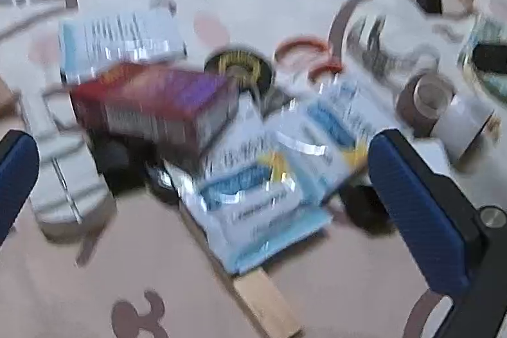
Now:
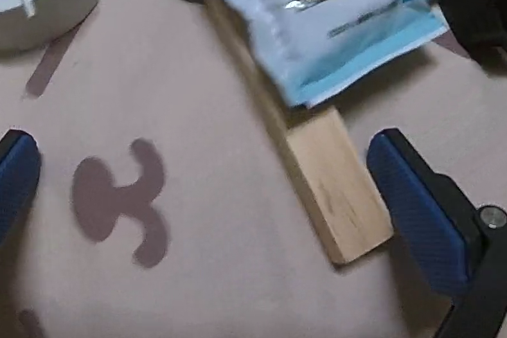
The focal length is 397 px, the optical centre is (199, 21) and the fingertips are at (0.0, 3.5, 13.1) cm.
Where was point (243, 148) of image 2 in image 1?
[208, 291]
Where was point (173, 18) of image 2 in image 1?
[163, 219]
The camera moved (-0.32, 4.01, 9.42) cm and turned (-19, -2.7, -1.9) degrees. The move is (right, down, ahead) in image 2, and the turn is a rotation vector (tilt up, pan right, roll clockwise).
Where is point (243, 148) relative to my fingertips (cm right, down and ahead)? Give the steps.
In image 1: (208, 291)
Lens distortion: too large to triangulate
Depth by eye ≈ 11.1 cm
Right of the camera ≈ 1.3 cm
Down from the camera ≈ 3.7 cm
Offset = (right, down, depth) - fingertips = (1.3, 3.7, 11.1) - (0.0, 3.5, 13.1) = (1.3, 0.2, -2.0) cm
If I closed now, would that point be between the fingertips? yes
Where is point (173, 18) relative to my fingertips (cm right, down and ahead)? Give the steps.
In image 1: (163, 219)
Lens distortion: too large to triangulate
Depth by eye ≈ 13.7 cm
Right of the camera = (x - centre x) × depth / focal length = (173 - 199) × 13.7 / 397 = -0.9 cm
Down from the camera = (y - centre y) × depth / focal length = (18 - 21) × 13.7 / 397 = -0.1 cm
Offset = (right, down, depth) - fingertips = (-0.9, -0.1, 13.7) - (0.0, 3.5, 13.1) = (-0.9, -3.6, 0.6) cm
If I closed now, would that point be between the fingertips? no
